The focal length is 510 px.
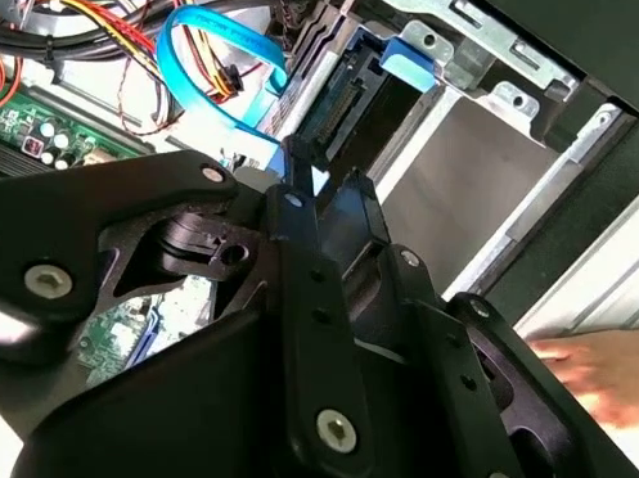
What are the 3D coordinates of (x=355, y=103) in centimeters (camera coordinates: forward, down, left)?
(16.3, -4.4, -1.1)

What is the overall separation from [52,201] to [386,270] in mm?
75

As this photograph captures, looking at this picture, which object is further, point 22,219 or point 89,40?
point 89,40

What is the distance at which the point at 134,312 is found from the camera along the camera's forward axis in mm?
359

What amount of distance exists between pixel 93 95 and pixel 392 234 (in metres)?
0.196

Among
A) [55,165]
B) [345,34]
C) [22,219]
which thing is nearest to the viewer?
[22,219]

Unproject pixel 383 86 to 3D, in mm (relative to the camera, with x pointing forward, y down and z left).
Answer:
(161, -48, -20)

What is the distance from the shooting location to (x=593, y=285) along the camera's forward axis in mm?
406

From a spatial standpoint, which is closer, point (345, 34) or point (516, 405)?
point (516, 405)

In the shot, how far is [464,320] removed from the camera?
12.0 cm

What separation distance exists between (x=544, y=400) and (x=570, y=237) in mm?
84

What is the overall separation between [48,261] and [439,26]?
0.127m

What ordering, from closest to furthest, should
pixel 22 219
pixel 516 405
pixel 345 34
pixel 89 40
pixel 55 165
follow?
1. pixel 22 219
2. pixel 516 405
3. pixel 345 34
4. pixel 89 40
5. pixel 55 165

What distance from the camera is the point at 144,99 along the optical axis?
0.296 metres

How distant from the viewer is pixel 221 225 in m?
0.107

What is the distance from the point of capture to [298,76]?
0.198 metres

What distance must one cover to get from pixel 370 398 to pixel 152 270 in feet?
0.168

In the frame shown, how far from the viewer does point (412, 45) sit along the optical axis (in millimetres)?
152

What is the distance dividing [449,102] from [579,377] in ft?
1.033

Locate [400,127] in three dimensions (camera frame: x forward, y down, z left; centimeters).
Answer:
(16.9, -3.7, -2.7)

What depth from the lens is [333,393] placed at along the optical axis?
71 millimetres

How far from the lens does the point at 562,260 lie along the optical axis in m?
0.175

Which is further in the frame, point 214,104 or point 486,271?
point 486,271
